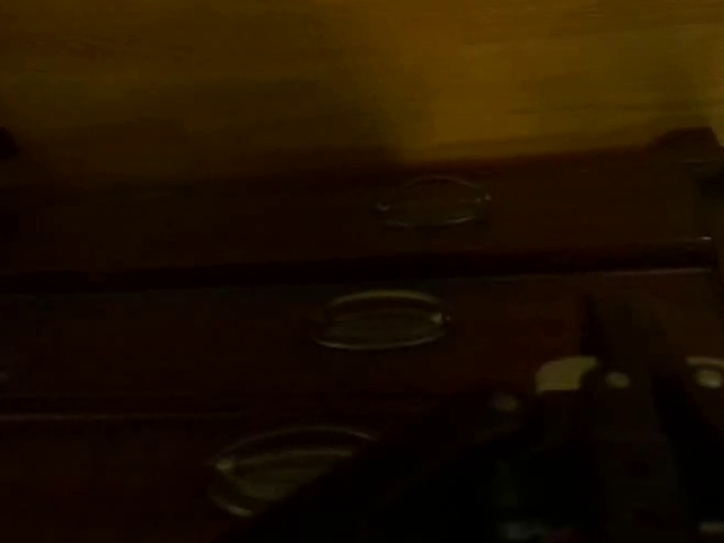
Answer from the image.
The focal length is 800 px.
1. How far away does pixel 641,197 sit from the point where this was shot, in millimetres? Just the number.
663
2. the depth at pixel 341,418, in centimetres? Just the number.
46.0
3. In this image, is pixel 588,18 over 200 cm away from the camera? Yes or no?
no
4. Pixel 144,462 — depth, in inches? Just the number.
18.3
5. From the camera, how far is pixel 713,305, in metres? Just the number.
0.501
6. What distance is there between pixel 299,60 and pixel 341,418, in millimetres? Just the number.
596
